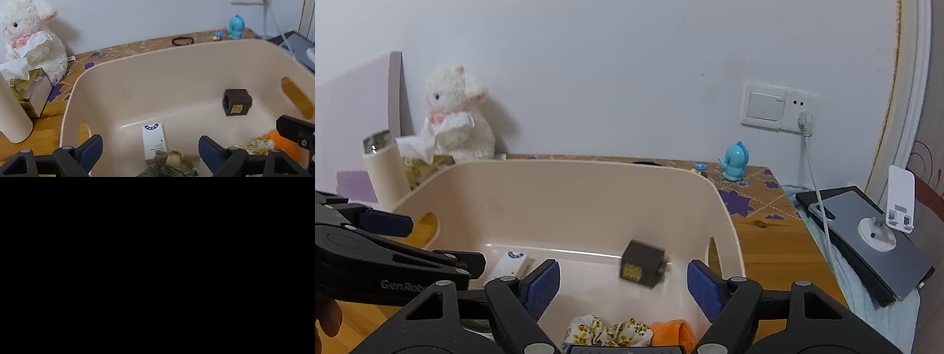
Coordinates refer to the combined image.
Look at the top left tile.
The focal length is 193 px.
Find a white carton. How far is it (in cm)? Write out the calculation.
Position in the image: (154, 140)
Edge pixels: (143, 143), (165, 140)
Apparent size = √((165 − 143)² + (143 − 140)²) = 22 px
Physical size ≈ 3.2 cm
Depth = focal length × physical size / apparent size = 193 × 3.2 / 22 = 28.1 cm
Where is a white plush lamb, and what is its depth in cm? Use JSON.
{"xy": [32, 39], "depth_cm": 36.0}
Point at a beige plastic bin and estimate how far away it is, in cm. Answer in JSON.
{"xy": [125, 83], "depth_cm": 27.2}
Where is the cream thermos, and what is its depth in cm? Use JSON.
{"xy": [0, 103], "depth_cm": 24.8}
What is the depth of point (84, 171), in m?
0.075
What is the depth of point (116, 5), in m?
0.476
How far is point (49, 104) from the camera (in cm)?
37.9
